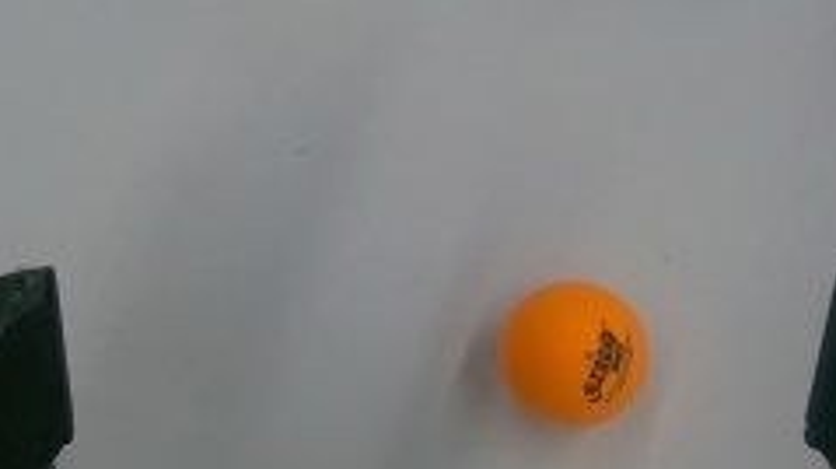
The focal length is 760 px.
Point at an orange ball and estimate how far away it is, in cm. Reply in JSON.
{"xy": [575, 348], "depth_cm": 19.7}
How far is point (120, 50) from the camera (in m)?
0.299
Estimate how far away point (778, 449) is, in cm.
21.8
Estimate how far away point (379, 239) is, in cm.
25.7
